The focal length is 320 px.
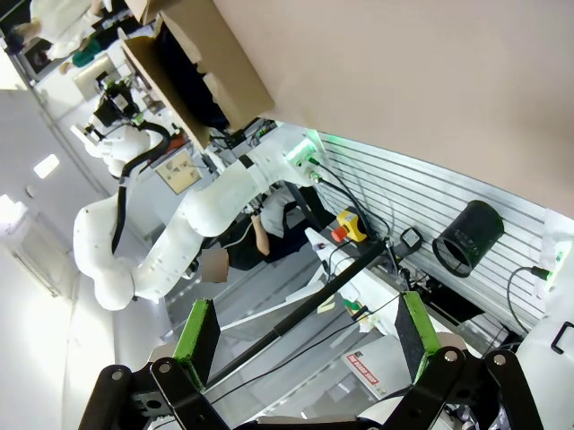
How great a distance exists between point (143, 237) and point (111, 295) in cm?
391.7

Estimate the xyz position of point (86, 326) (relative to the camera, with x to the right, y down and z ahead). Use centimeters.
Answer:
(-171.2, 90.0, 231.1)

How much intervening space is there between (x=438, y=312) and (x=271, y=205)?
7.393 ft

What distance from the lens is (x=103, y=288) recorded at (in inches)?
28.55

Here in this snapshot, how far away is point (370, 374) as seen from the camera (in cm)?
90.2

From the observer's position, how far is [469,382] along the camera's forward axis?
0.284 ft

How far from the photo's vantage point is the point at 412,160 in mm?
565

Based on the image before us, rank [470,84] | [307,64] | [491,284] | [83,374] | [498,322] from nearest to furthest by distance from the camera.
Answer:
[470,84]
[307,64]
[491,284]
[498,322]
[83,374]

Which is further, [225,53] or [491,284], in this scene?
[491,284]

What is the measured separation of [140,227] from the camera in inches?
166.51

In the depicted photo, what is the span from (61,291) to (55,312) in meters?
0.30

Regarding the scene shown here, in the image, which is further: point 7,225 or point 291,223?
point 291,223

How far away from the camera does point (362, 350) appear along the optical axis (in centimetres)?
99.5

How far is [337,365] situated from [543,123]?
335.0cm

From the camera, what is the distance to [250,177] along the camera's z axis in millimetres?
840

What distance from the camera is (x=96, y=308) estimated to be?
8.740ft

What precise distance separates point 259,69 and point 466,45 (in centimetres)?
37.9

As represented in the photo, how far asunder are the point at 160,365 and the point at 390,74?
0.28 metres

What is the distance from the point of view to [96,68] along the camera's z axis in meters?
4.36

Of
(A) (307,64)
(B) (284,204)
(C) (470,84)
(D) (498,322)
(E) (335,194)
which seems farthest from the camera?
(B) (284,204)

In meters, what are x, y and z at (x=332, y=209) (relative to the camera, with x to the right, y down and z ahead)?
(0.154, -0.040, 1.121)

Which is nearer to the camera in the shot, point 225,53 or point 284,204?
point 225,53

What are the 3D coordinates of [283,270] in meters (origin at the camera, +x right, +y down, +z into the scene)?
(-0.052, 0.644, 4.242)
